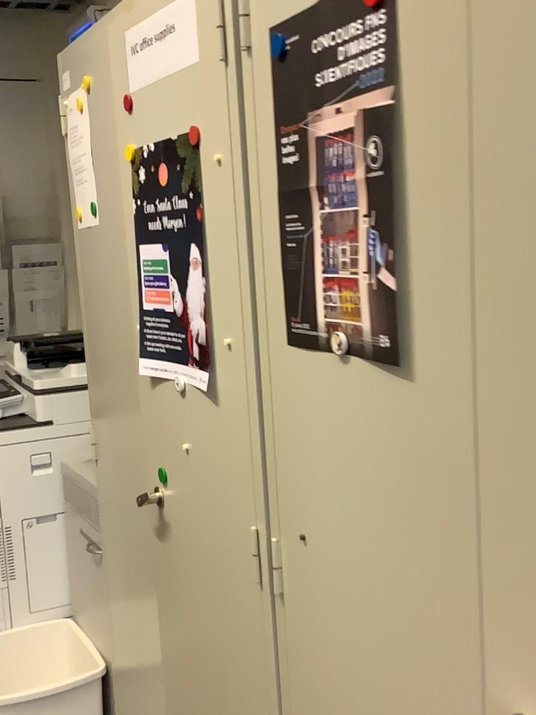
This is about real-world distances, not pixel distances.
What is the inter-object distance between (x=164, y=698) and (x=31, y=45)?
322 centimetres

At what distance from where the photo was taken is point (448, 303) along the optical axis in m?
0.93

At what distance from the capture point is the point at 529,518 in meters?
0.85

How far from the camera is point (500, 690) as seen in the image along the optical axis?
923mm

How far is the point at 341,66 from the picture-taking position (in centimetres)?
105

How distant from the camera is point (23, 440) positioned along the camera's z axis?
2697 millimetres

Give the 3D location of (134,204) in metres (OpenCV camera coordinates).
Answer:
(-0.25, -0.28, 1.70)

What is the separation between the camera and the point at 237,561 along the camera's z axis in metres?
1.50

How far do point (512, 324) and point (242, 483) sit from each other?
70cm

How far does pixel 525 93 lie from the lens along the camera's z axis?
2.62 ft

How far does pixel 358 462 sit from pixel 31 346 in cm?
194

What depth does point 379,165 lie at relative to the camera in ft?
3.35

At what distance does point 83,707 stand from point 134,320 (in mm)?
1207

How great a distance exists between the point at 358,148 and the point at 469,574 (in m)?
0.49

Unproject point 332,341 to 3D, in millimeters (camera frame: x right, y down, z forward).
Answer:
(80, -19, 1132)

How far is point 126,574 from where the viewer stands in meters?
2.04

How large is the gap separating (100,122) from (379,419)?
1142 millimetres

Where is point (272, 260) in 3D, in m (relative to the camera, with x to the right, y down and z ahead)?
(0.01, -0.13, 1.26)
